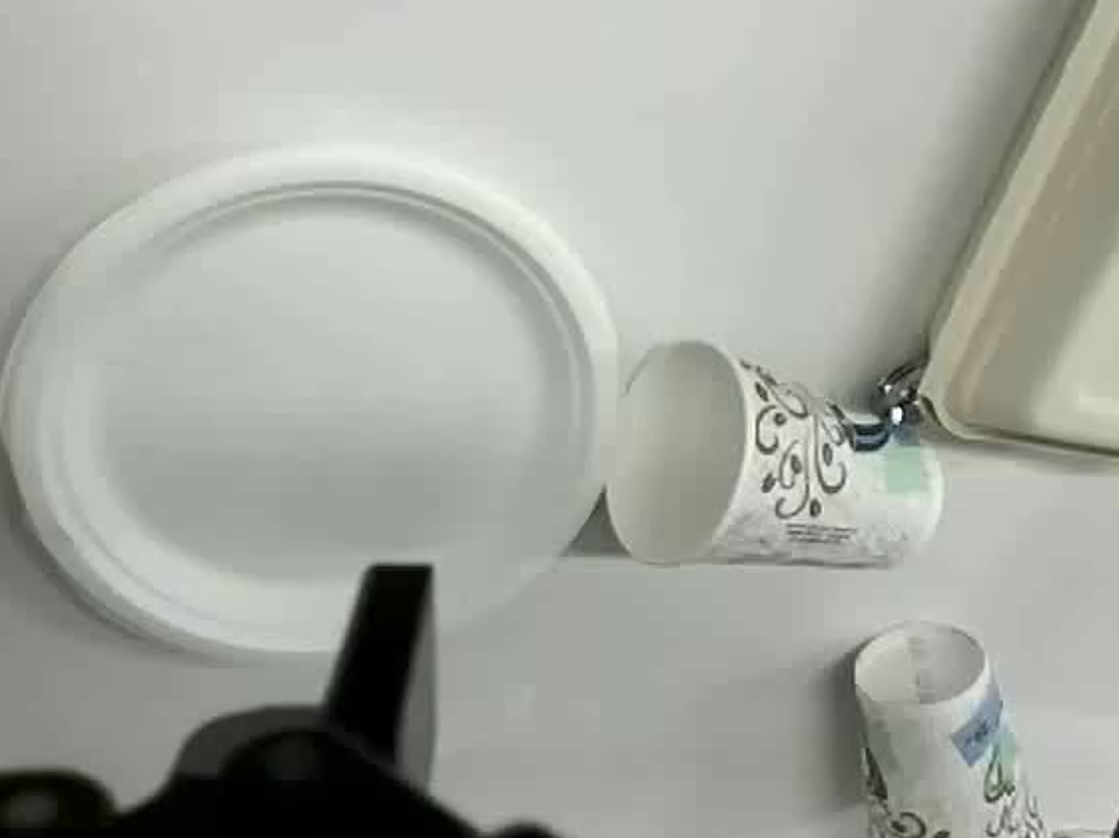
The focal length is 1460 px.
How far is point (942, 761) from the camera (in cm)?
65.1
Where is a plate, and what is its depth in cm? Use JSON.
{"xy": [310, 378], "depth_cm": 54.0}
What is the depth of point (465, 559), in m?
0.594
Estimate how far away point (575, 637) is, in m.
0.643
